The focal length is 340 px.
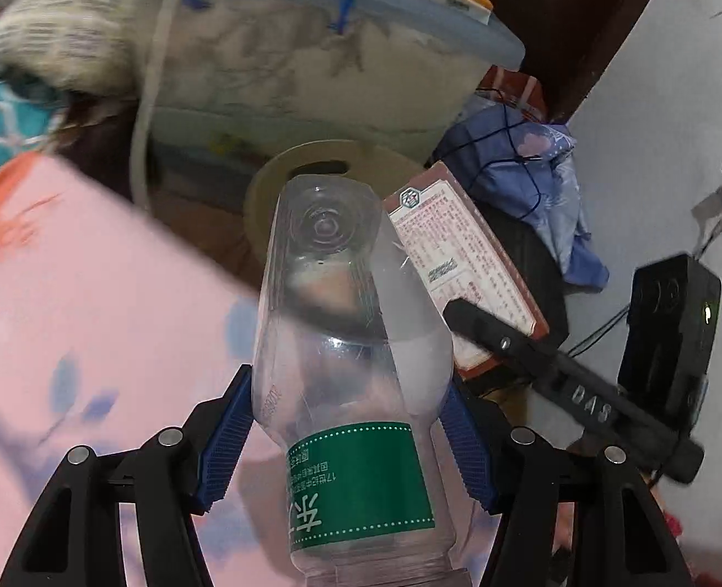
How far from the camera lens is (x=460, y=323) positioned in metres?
0.154

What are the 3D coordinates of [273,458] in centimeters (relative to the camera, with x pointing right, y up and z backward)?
(-4.8, -9.2, -16.8)

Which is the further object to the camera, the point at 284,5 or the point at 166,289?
the point at 284,5

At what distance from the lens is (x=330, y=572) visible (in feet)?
0.220

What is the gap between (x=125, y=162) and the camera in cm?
39.5

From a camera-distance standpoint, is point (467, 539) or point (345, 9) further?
point (345, 9)

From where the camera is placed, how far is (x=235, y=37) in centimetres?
25.0

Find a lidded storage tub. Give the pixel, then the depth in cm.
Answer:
(301, 68), 28.0 cm

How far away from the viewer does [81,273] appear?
0.186 metres

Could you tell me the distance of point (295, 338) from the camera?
4.30 inches

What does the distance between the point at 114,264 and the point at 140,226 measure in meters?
0.037

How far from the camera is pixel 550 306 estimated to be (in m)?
0.664

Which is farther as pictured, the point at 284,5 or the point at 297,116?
the point at 297,116

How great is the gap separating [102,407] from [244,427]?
130mm

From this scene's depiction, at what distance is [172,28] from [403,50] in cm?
24.9

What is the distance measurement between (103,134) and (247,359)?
1.366ft

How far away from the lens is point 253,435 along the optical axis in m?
0.172

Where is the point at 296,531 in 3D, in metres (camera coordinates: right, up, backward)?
(-0.017, -0.066, -0.076)

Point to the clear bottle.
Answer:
(345, 359)

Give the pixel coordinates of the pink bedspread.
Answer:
(54, 315)
